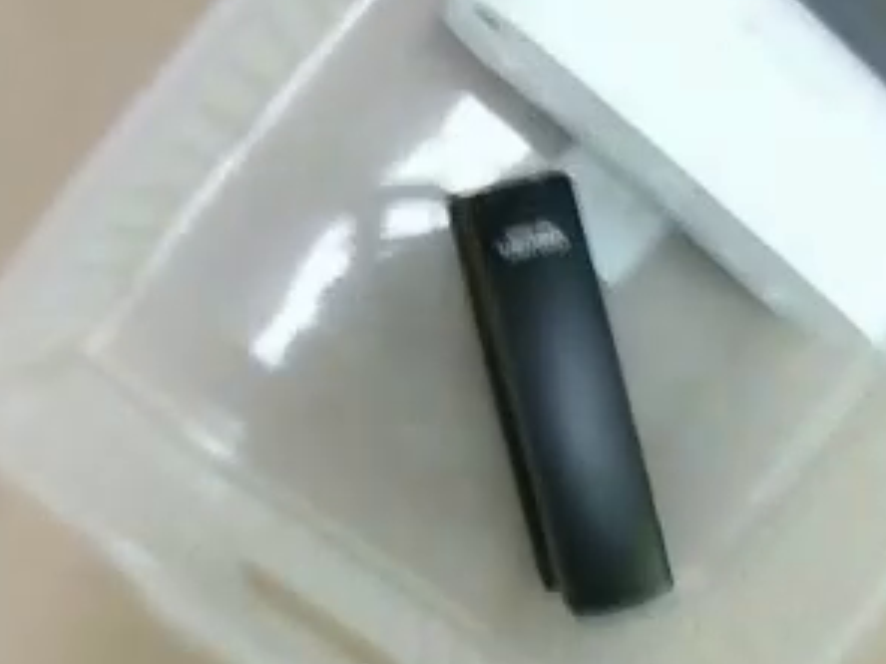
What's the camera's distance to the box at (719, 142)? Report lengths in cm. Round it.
23 centimeters
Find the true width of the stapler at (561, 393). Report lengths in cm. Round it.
3 centimeters
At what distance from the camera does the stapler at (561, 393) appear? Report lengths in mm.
264 millimeters
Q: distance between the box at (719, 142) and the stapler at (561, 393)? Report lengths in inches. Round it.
3 inches
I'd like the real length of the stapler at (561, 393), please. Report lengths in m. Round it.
0.11 meters
